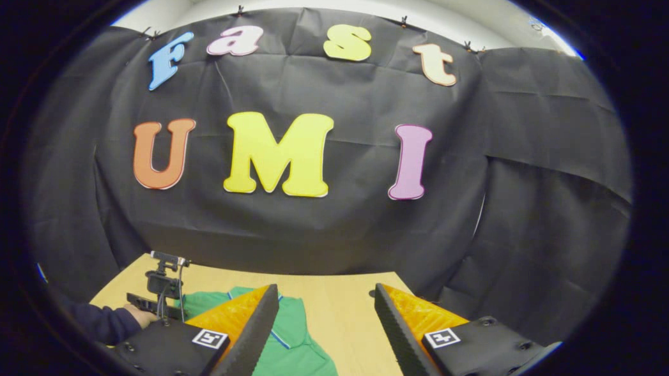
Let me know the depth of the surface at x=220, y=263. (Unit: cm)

65.2 cm

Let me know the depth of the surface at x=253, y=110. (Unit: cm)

64.2 cm

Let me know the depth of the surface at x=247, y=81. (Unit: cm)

63.0 cm

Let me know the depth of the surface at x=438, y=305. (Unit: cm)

83.4 cm

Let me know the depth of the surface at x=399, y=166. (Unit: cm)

71.8 cm

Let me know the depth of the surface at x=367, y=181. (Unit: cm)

70.8 cm

